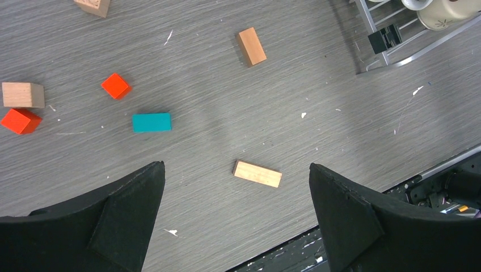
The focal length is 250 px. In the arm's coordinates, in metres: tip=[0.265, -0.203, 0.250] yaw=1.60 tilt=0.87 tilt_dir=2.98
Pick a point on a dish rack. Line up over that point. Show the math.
Dish rack: at (388, 65)
Spot straight below the gripper: (205, 145)
Error right in the image ≈ 0.257 m
Error up in the image ≈ 0.117 m
Image right, in the arm's axes = (cos(yaw), sin(yaw)) = (cos(1.60), sin(1.60)) = (-0.029, 1.000)
Image up, in the arm's axes = (-sin(yaw), cos(yaw)) = (-1.000, -0.029)
Move = error right · image right + error up · image up = 0.257 · (-0.029, 1.000) + 0.117 · (-1.000, -0.029) = (-0.124, 0.254) m
New position = tip + move = (0.265, -0.203) + (-0.124, 0.254) = (0.141, 0.051) m
Length of the move = √((-0.124)² + 0.254²) = 0.283 m
Lined up before the move (within 0.02 m)? 0.283 ≥ 0.02, so no
